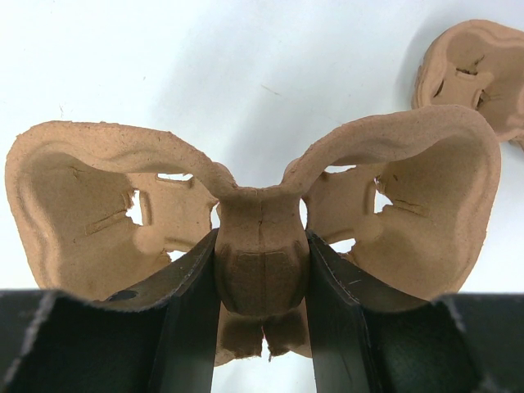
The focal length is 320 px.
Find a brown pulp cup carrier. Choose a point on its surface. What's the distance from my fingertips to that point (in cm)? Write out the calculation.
Where the fingertips would meet: pixel (263, 235), depth ≈ 14.9 cm
Brown pulp cup carrier: pixel (431, 157), depth ≈ 14.1 cm
Forward = object depth - fingertip depth = 14.1 - 14.9 = -0.8 cm
Right of the fingertips ≈ 7.5 cm
Down from the fingertips ≈ -3.5 cm
Straight-line distance = √(forward² + right² + down²) = √((-0.8)² + 7.5² + (-3.5)²) = 8.3 cm
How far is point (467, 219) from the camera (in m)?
0.136
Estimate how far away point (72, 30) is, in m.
0.365
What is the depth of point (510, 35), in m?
0.289
